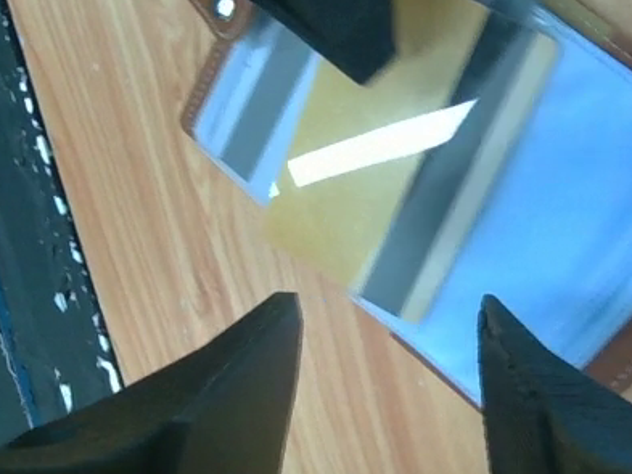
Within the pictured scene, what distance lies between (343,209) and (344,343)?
0.050 meters

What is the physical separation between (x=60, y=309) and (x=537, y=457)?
0.872 feet

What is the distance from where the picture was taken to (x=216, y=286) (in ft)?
0.822

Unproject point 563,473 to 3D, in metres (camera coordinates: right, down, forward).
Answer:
(0.023, 0.022, 0.062)

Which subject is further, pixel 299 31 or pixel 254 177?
pixel 254 177

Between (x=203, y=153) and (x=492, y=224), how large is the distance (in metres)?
0.111

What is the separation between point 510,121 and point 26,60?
20.4 cm

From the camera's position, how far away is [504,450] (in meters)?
0.104

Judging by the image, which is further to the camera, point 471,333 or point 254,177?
point 254,177

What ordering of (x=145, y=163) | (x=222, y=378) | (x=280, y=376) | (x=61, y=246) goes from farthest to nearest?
(x=61, y=246) → (x=145, y=163) → (x=280, y=376) → (x=222, y=378)

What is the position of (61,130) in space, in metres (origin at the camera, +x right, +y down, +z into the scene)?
(-0.097, -0.041, 0.281)

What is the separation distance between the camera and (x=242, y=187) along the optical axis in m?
0.215

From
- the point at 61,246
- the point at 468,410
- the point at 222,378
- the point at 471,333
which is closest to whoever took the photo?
the point at 222,378

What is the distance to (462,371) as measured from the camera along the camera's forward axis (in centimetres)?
18.9

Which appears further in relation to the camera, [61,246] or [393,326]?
[61,246]

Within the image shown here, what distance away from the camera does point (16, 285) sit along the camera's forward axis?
32.0 centimetres

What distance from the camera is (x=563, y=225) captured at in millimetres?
160

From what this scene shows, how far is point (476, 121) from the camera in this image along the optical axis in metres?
0.166

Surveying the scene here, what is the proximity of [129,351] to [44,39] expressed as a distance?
12.4 cm

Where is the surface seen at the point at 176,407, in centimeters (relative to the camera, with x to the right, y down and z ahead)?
(-1.7, 2.1, 8.9)

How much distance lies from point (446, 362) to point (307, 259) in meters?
0.050

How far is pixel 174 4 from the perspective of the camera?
234 millimetres

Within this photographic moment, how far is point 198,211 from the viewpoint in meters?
0.248
